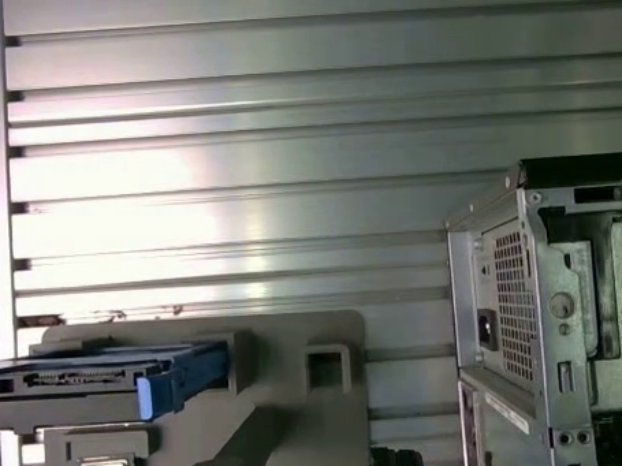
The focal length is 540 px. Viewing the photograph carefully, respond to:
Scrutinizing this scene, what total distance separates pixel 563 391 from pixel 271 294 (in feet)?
0.729

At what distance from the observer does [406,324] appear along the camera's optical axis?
365 millimetres

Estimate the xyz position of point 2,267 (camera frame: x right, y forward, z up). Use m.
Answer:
(-0.214, 0.391, -0.024)

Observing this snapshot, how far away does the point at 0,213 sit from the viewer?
0.395m

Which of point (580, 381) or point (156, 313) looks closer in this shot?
point (580, 381)

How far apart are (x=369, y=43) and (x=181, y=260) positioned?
0.663 feet

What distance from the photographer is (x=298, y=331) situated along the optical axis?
14.40 inches

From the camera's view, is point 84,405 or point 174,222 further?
point 174,222

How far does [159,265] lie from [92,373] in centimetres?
16.4

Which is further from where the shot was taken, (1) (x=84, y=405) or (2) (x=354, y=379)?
(2) (x=354, y=379)

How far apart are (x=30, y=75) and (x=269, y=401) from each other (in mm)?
285

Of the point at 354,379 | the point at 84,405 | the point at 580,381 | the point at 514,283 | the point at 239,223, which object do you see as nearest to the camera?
the point at 580,381

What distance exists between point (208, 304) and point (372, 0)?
243mm

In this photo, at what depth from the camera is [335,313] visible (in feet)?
1.200

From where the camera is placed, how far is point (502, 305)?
29.1cm

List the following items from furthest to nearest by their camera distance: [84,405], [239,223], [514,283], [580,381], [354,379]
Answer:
[239,223], [354,379], [514,283], [84,405], [580,381]

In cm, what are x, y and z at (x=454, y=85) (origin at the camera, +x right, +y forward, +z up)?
(10.1, 38.1, 10.4)

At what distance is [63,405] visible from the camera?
0.220m

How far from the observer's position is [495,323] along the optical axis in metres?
0.305

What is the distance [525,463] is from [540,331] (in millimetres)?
68

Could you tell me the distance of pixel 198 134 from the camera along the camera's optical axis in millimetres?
392

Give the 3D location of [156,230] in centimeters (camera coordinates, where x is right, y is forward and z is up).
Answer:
(-10.7, 38.7, 0.1)

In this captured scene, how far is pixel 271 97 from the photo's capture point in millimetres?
391
